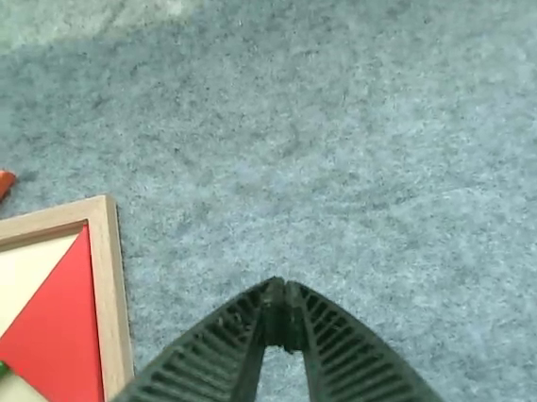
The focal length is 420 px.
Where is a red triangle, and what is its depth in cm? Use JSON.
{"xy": [49, 345], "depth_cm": 18.6}
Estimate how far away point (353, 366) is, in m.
0.091
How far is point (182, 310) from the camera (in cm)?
19.1
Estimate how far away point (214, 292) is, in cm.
19.2
